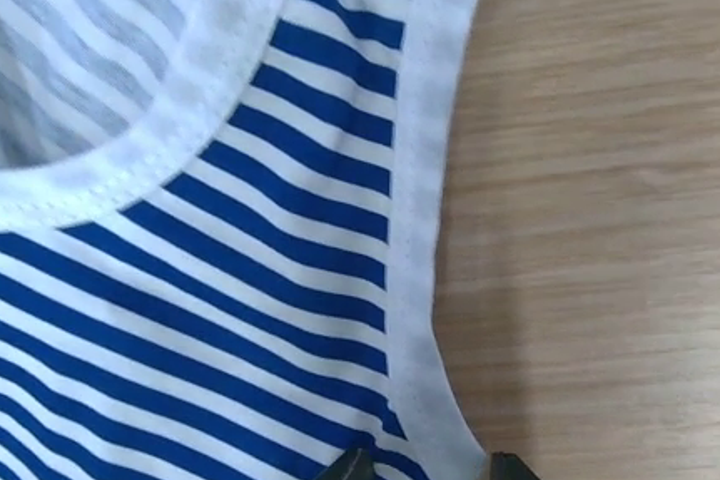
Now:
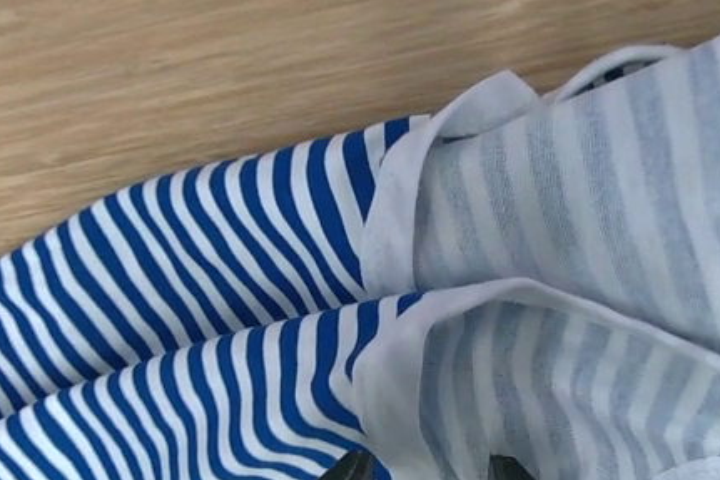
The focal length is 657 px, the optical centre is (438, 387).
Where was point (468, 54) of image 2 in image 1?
out of view
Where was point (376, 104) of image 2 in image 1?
out of view
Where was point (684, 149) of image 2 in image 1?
out of view
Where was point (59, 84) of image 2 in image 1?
out of view
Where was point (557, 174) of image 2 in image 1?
out of view
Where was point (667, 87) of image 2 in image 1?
out of view
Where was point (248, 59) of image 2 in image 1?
out of view
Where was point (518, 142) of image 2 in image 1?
out of view
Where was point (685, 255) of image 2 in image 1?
out of view
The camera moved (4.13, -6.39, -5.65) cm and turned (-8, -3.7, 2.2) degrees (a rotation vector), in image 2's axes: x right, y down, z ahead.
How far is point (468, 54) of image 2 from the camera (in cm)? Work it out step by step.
In image 1: out of view, so can't triangulate
Depth by eye ≈ 15.4 cm
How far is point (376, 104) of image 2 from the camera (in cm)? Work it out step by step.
In image 1: out of view, so can't triangulate
Depth by eye ≈ 16.1 cm
